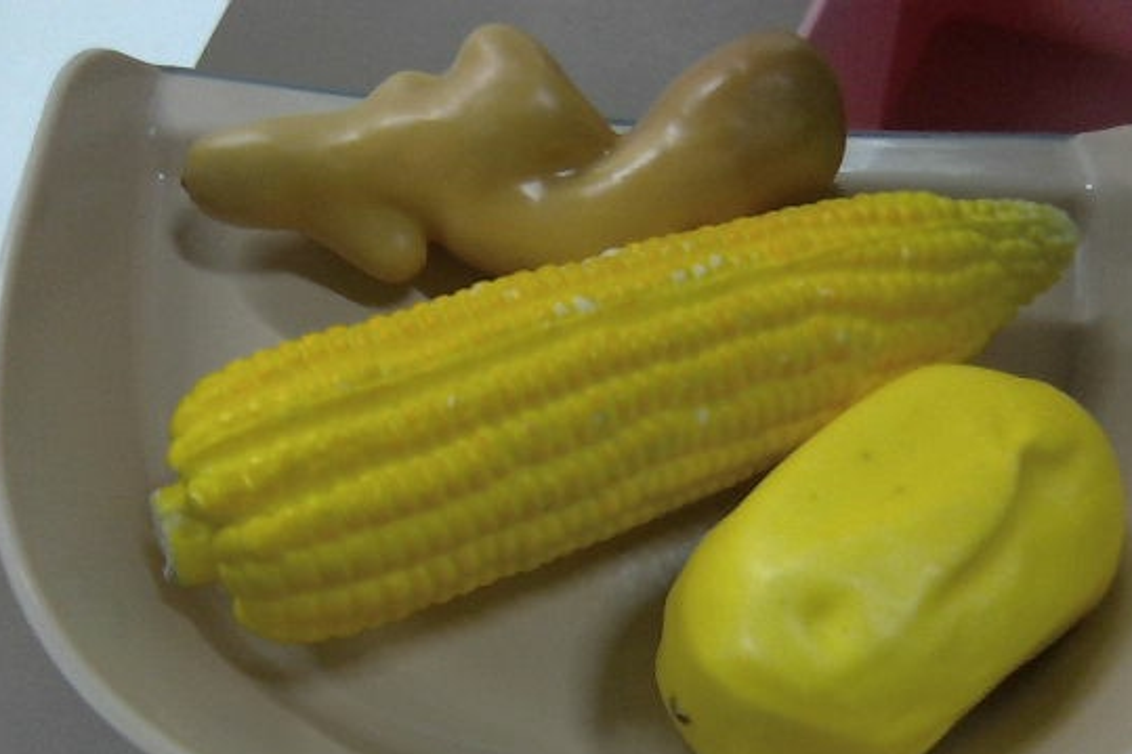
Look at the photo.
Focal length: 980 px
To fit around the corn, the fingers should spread 4.8 centimetres.
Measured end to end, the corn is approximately 18.8 centimetres.
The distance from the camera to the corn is 16.5 centimetres.
